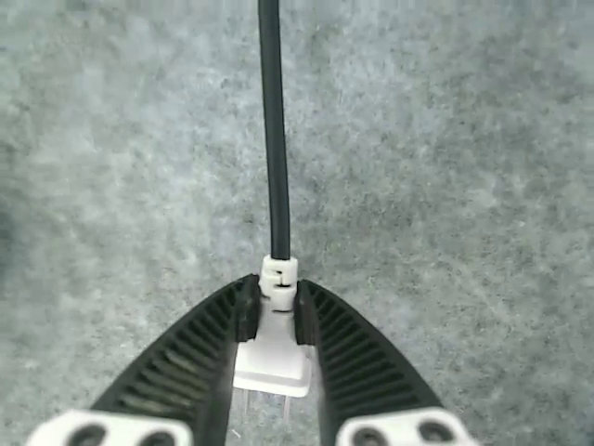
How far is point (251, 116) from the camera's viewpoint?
14.4 cm

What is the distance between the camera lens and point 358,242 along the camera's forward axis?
0.500 feet

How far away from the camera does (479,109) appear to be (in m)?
0.15

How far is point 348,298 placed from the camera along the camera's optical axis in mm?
156

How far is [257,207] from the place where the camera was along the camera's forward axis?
0.489ft

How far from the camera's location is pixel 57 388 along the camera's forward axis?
0.16 metres

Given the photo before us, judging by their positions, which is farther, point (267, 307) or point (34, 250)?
point (34, 250)

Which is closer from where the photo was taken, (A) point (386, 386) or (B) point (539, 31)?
(A) point (386, 386)

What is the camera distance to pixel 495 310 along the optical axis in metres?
0.16

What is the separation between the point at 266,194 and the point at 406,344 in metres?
0.08

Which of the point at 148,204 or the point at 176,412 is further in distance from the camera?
the point at 148,204

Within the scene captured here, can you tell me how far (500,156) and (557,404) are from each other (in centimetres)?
10.2

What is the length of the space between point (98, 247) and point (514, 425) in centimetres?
17.3

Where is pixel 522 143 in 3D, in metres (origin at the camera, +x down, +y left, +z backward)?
(-0.028, -0.076, -0.148)

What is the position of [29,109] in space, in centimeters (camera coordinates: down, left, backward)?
(-3.9, 9.4, -14.1)

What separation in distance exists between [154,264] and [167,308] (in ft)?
0.06

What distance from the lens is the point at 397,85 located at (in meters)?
0.14

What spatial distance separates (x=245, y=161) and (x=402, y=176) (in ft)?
0.18

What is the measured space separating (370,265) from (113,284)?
0.307ft

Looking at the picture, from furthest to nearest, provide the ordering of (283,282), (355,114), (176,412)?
(355,114) > (283,282) > (176,412)

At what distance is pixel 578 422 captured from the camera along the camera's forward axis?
16.8cm

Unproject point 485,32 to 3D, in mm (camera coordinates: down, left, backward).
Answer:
(-64, -61, -142)

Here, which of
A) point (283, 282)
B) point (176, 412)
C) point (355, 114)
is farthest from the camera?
point (355, 114)
